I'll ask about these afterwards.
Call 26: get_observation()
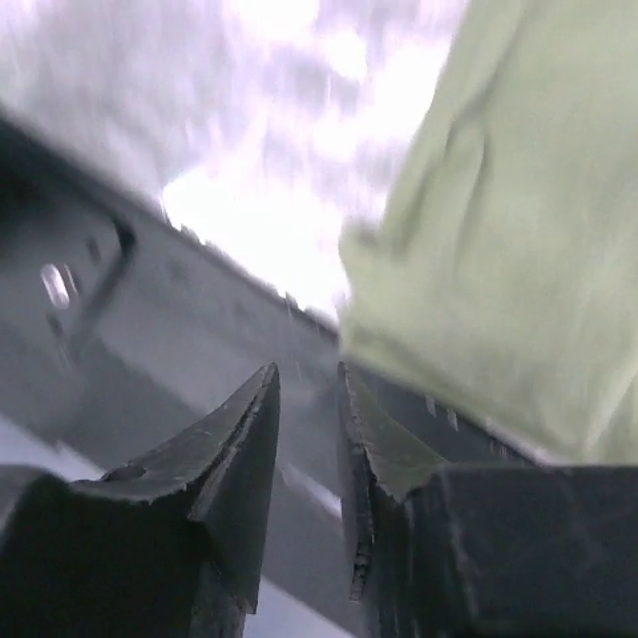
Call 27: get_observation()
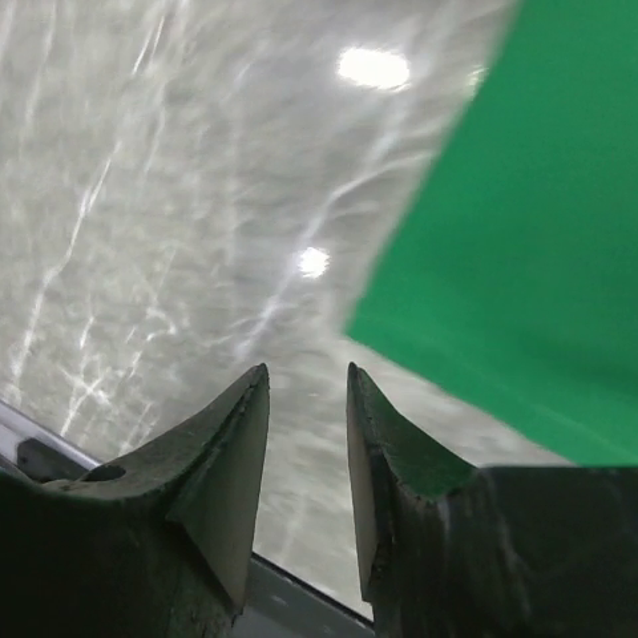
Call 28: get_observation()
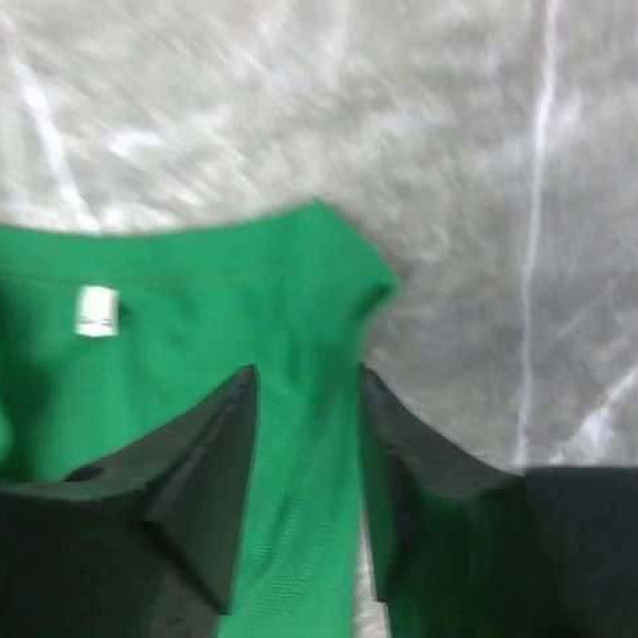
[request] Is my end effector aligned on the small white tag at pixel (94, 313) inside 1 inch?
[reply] no
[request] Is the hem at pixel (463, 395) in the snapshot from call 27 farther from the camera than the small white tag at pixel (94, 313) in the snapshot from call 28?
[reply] yes
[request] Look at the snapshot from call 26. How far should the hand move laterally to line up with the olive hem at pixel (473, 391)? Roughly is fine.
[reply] right by 3 inches
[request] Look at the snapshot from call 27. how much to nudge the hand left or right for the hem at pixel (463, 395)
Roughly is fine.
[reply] right by 3 inches
